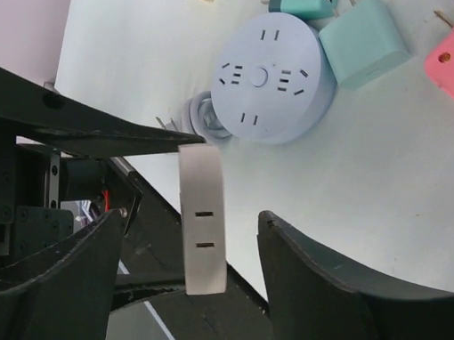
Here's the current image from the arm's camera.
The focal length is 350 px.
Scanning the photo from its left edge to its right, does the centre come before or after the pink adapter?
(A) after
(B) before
B
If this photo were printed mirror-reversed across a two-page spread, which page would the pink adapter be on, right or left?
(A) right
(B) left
B
